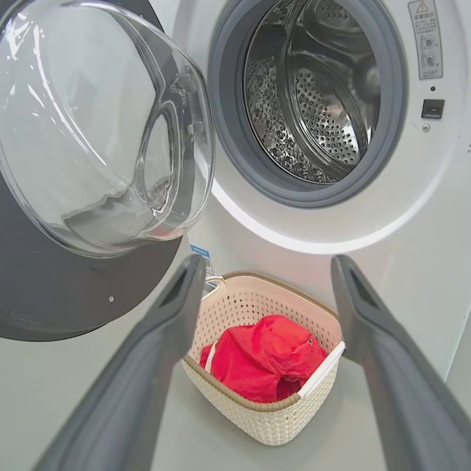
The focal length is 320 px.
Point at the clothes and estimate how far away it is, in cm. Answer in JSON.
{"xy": [263, 356], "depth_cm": 42.3}
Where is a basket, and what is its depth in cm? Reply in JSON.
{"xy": [263, 418], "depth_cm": 37.0}
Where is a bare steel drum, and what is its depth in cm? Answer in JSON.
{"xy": [321, 98], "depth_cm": 37.6}
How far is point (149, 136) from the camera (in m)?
0.299
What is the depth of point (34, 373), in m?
0.593
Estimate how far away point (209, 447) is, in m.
0.448
